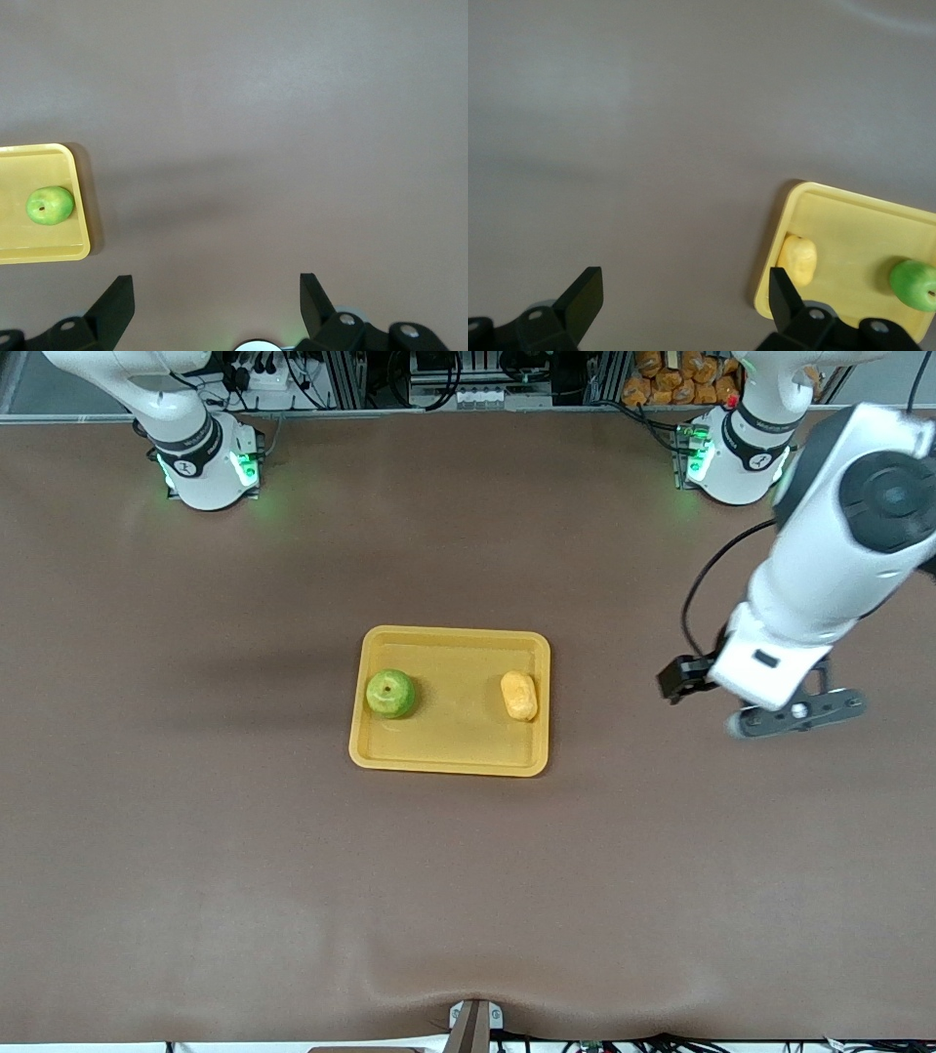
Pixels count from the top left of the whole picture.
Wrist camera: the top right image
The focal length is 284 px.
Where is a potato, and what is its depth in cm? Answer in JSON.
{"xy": [797, 259], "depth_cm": 47.7}
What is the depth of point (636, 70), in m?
0.46
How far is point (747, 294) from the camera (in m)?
0.54
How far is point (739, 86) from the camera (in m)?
0.47
